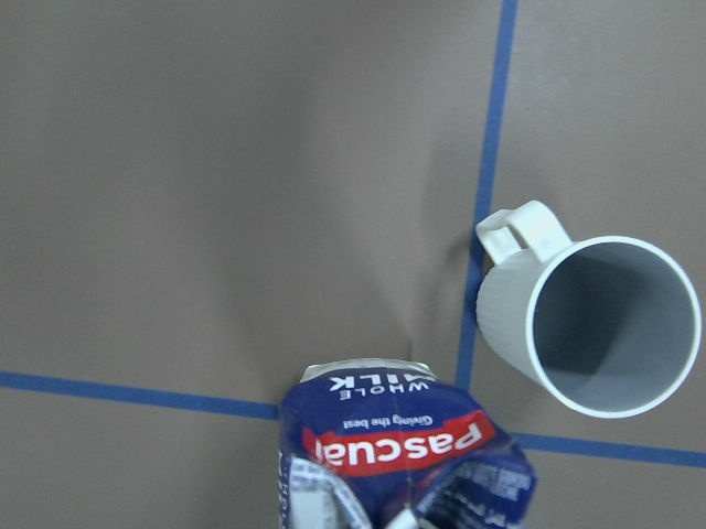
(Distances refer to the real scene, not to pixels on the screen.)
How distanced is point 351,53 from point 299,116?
0.051 m

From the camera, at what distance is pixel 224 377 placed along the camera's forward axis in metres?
0.314

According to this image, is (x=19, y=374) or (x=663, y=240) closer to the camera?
(x=19, y=374)

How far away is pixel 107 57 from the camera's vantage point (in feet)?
1.019

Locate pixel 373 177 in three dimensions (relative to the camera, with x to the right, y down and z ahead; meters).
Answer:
(0.012, -0.056, 0.319)

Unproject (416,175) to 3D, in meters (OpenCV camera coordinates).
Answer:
(0.039, -0.057, 0.320)

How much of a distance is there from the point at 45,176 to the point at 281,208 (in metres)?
0.143

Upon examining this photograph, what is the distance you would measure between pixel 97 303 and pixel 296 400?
0.492 ft

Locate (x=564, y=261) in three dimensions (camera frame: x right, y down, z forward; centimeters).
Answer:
(12.6, -0.3, 30.6)

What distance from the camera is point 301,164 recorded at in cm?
31.6

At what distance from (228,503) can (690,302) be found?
0.900 feet

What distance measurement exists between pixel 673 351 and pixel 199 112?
0.287 metres

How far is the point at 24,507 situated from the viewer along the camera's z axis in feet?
1.011

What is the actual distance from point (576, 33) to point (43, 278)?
1.194 feet

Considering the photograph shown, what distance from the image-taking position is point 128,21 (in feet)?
1.020

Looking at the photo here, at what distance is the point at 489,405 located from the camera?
0.322 m

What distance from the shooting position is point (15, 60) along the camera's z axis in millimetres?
308

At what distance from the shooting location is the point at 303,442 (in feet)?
0.686

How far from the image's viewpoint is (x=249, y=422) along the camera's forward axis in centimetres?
31.5
